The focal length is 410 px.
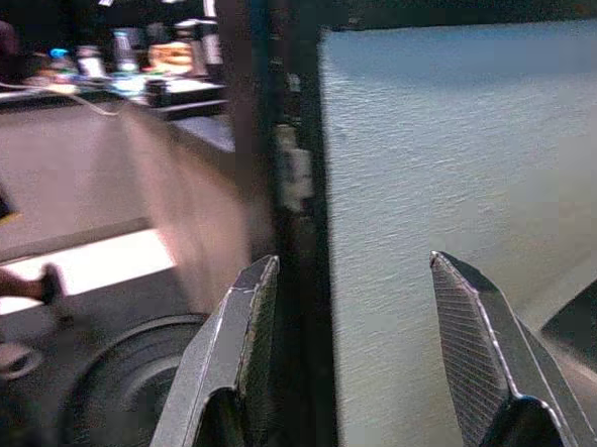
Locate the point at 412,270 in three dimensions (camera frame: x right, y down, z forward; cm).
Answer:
(11.2, 4.7, 40.3)

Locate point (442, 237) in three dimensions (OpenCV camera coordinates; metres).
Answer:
(0.144, 0.014, 0.409)

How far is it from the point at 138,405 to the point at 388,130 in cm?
54.2

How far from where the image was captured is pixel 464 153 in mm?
383

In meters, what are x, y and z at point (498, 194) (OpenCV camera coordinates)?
(0.210, -0.031, 0.429)

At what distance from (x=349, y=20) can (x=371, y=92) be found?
53mm

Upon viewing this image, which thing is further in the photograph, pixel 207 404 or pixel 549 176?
pixel 549 176

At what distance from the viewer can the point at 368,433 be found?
1.515 feet

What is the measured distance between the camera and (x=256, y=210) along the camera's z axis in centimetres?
40.2

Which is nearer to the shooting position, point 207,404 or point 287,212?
point 207,404

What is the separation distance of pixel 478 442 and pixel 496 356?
1.7 cm

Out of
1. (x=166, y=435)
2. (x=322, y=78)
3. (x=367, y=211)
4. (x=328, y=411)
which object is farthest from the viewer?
(x=328, y=411)

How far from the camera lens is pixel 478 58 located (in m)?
0.35

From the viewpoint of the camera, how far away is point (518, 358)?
70 mm

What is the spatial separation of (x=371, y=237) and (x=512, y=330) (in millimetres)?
287

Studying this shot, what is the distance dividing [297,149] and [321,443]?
12.65 inches

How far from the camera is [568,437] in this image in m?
0.07

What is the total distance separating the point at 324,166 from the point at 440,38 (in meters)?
0.14

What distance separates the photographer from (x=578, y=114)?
450mm

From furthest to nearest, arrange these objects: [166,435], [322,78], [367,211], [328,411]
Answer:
1. [328,411]
2. [367,211]
3. [322,78]
4. [166,435]

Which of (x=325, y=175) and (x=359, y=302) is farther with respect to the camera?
(x=359, y=302)

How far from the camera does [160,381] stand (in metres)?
0.61

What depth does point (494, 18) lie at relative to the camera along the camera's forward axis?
33.8 centimetres
